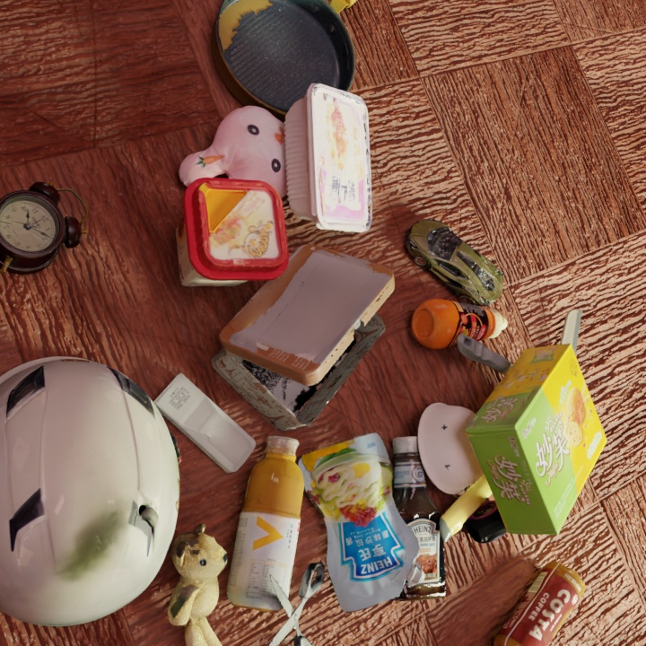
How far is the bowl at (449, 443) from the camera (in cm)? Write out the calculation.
Opposite edges: (442, 403), (455, 495)
Actual size: about 11.8 cm
Size in pixels = sqrt((455 - 442)^2 + (495 - 403)^2) = 93 px
Focal length: about 820 px
Depth = focal length * actual size / size in pixels = 820 * 11.8 / 93 = 104.0 cm
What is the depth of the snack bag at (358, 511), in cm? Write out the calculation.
Opposite edges: (335, 444), (387, 601)
Actual size: about 19.4 cm
Size in pixels = sqrt((387 - 335)^2 + (601 - 444)^2) = 165 px
Depth = focal length * actual size / size in pixels = 820 * 19.4 / 165 = 96.4 cm
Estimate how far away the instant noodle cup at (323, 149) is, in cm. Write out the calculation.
Opposite edges: (326, 85), (331, 231)
Actual size: about 18.3 cm
Size in pixels = sqrt((331 - 326)^2 + (231 - 85)^2) = 146 px
Depth = focal length * actual size / size in pixels = 820 * 18.3 / 146 = 102.8 cm
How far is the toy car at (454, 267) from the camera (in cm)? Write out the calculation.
Opposite edges: (409, 228), (498, 297)
Actual size: about 15.6 cm
Size in pixels = sqrt((498 - 409)^2 + (297 - 228)^2) = 113 px
Depth = focal length * actual size / size in pixels = 820 * 15.6 / 113 = 113.2 cm
